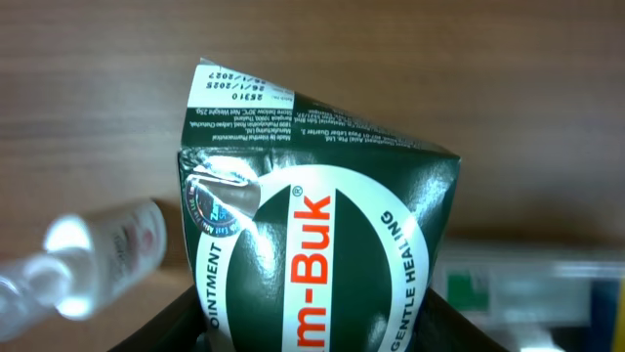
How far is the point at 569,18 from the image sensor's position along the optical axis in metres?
0.267

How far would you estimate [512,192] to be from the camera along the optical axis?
0.276m

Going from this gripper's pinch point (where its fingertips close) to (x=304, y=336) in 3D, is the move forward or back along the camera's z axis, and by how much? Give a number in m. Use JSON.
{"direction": "back", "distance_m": 0.028}

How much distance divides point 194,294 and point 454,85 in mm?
268

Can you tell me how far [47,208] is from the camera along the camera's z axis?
277 millimetres

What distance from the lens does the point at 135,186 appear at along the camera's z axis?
10.87 inches

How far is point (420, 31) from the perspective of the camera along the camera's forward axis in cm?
26.8

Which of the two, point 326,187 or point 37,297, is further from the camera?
point 37,297

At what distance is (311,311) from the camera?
66 mm

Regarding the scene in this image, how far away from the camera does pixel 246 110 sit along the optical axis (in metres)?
0.073

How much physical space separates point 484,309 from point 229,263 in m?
0.253

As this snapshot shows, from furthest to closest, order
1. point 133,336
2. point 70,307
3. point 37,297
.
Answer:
point 70,307 → point 37,297 → point 133,336

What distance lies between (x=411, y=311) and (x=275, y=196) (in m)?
0.039

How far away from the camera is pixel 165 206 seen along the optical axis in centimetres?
27.7

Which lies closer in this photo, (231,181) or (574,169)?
(231,181)

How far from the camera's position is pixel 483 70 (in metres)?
0.270

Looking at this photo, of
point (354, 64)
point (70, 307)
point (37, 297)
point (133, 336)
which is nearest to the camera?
point (133, 336)

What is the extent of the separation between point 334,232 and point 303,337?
2.4cm

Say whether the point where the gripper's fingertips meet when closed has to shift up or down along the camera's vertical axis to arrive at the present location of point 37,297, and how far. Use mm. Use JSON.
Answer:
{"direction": "down", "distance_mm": 25}

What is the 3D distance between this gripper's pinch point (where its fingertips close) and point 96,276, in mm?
157

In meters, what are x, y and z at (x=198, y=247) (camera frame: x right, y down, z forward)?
(-0.025, 0.015, 0.068)

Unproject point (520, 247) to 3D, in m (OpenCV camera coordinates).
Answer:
(0.184, 0.063, 0.279)

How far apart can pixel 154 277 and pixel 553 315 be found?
336mm

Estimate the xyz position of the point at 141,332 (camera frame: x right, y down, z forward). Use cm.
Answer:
(-3.3, 3.0, 6.0)

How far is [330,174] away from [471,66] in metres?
0.261

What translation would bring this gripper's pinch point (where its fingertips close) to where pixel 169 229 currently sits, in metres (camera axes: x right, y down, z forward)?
(-0.125, 0.012, 0.183)

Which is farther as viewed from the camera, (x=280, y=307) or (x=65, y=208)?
(x=65, y=208)
